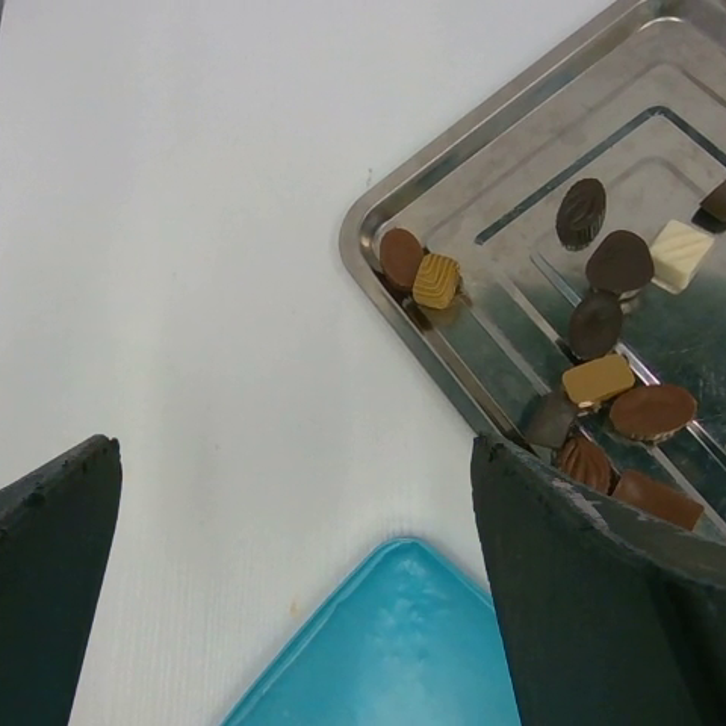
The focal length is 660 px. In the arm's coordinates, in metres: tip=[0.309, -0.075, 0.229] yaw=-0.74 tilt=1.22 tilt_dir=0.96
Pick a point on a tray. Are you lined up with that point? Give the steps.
Tray: pixel (663, 102)
Going straight down, the gripper lands at: (429, 519)
Gap right in the image ≈ 0.146 m
Gap up in the image ≈ 0.223 m
Image right, in the arm's axes = (cos(yaw), sin(yaw)) = (cos(-0.74), sin(-0.74)) = (0.738, -0.674)
Image up, in the arm's axes = (-sin(yaw), cos(yaw)) = (0.674, 0.738)
Move = gap right × image right + gap up × image up = 0.146 × (0.738, -0.674) + 0.223 × (0.674, 0.738) = (0.258, 0.066) m
Target = tip + move = (0.309, -0.075) + (0.258, 0.066) = (0.567, -0.009) m
Length of the move = √(0.258² + 0.066²) = 0.266 m
Lined up (within 0.02 m)? 0.266 ≥ 0.02, so no
